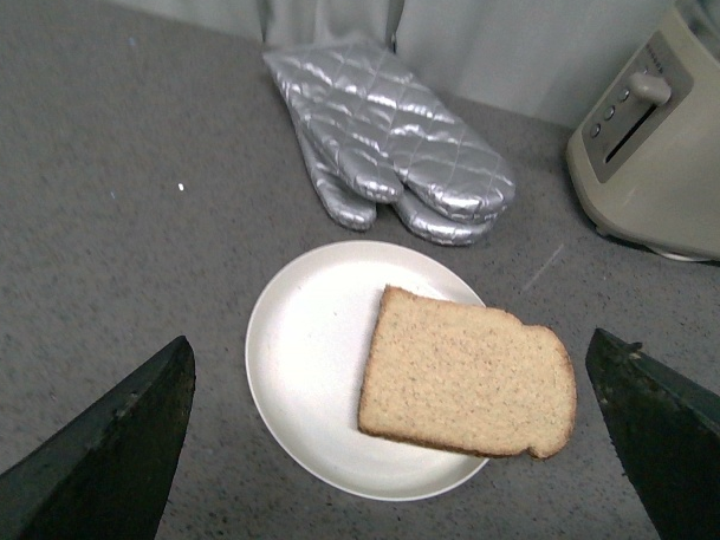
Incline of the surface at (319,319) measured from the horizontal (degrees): 2
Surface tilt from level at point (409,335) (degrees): 9
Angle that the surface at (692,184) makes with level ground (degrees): 90
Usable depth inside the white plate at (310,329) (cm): 1.5
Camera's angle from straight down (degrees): 39
